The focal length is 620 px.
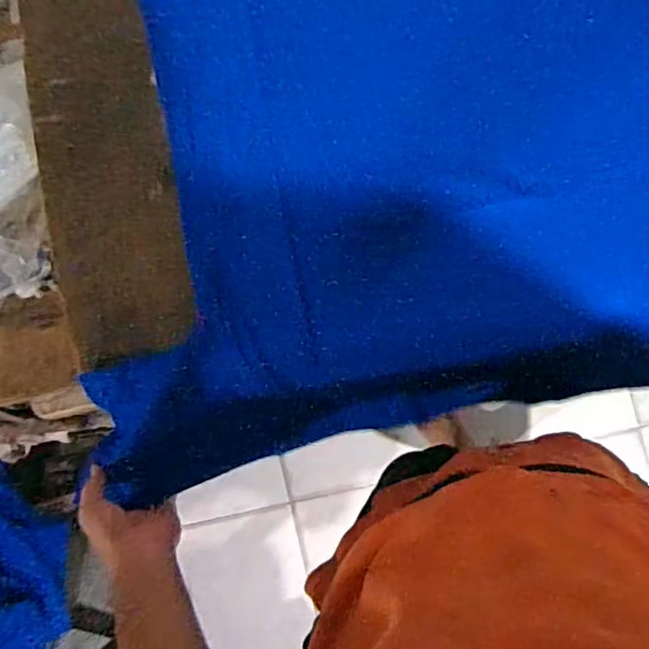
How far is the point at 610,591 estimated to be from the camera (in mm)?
295

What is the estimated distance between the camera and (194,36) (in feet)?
2.200

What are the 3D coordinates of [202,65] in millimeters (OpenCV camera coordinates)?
(-117, -261, 668)

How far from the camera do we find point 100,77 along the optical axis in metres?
0.696

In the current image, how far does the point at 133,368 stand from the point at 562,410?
992 millimetres

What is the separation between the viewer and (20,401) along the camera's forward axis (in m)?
0.786

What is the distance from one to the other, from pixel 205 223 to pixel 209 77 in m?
0.151

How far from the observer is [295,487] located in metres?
1.446

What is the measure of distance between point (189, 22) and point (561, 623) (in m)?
0.644

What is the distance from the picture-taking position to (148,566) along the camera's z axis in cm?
55.3

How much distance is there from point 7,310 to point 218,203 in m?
0.278

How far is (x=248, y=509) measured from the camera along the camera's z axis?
59.35 inches

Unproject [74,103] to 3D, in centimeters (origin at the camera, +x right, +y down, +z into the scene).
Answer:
(-25.5, -22.9, 70.4)

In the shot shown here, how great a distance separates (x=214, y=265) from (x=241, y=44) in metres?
0.228

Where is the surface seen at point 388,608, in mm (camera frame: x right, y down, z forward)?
(36, 151, 317)

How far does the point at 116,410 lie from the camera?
0.681 metres

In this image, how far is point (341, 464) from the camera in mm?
1408
